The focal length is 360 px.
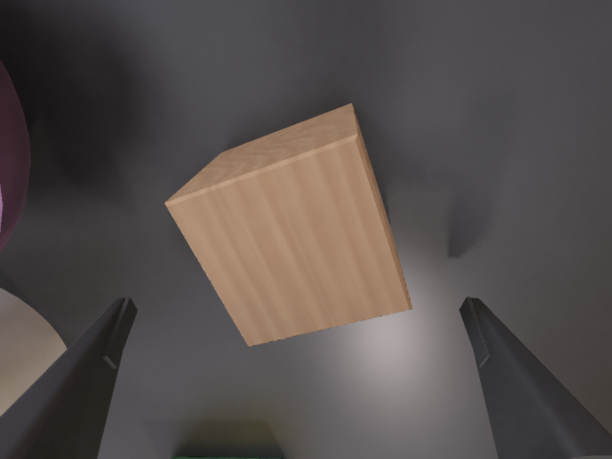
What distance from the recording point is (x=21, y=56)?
11.0 centimetres

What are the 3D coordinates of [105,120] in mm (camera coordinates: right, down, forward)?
(-65, -35, 117)

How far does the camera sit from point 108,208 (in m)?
0.131

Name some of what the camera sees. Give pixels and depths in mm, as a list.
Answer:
- cube (295, 230): 79 mm

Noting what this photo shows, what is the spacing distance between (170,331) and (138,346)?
2.0 centimetres

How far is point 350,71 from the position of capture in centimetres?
10.4

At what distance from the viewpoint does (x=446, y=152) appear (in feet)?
0.366

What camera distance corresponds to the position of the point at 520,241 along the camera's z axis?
123mm

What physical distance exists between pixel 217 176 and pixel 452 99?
0.071 meters

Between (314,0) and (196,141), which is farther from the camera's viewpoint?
(196,141)

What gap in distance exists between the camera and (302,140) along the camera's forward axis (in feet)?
0.276

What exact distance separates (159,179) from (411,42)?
90 mm

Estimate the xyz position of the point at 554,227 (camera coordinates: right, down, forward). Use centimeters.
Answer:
(8.3, -0.1, 12.0)

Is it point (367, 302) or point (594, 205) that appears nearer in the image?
point (367, 302)

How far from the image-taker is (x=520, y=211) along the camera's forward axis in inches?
4.65

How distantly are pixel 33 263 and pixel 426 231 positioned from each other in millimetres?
154

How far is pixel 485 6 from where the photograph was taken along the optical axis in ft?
0.308
